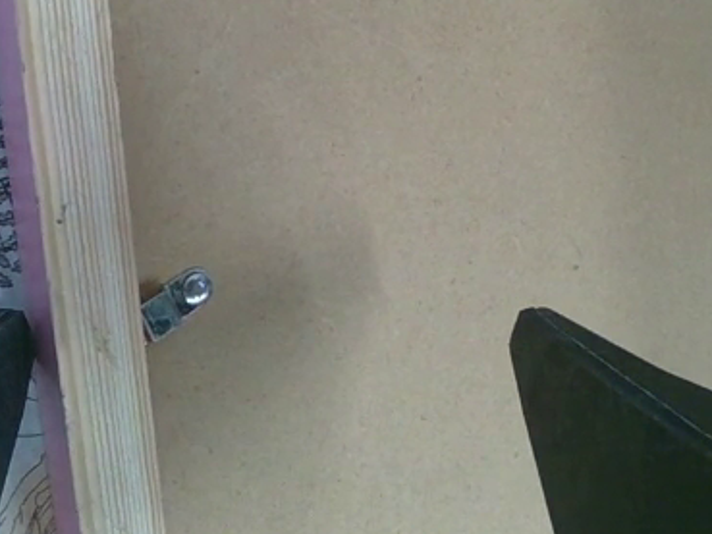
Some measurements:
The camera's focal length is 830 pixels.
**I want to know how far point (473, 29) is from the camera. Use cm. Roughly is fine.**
19cm.

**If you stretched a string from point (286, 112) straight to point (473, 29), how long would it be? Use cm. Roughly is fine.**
5cm.

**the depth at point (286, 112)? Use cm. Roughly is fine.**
17cm.

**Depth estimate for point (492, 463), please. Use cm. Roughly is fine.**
22cm.

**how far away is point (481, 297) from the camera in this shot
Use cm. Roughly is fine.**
21cm.

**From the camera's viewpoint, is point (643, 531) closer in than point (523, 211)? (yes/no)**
Yes.

